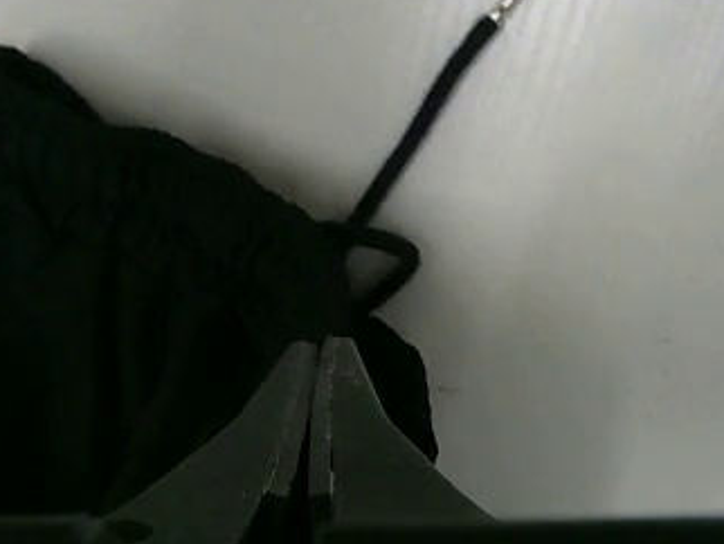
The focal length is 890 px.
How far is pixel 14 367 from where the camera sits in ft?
0.865

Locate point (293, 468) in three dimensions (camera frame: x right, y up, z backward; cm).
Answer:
(-0.7, -2.0, -9.1)

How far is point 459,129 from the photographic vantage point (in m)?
0.227

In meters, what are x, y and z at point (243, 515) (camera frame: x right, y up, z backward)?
(-0.010, -0.021, -0.078)

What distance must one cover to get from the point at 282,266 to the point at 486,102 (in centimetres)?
6.9

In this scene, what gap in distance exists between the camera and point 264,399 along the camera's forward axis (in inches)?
4.52

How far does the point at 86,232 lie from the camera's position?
255 mm

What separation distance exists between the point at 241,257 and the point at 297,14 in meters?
0.068

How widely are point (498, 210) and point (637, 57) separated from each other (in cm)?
5.2

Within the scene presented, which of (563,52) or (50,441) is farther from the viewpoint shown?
(50,441)

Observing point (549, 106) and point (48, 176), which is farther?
point (48, 176)

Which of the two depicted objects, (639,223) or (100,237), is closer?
(639,223)

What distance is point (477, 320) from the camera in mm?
243

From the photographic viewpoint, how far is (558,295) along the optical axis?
0.758 ft

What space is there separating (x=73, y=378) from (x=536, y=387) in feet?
0.443

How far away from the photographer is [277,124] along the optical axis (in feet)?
0.813

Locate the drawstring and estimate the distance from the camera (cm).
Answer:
[430,111], 22.6 cm

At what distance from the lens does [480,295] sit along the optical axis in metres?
0.240
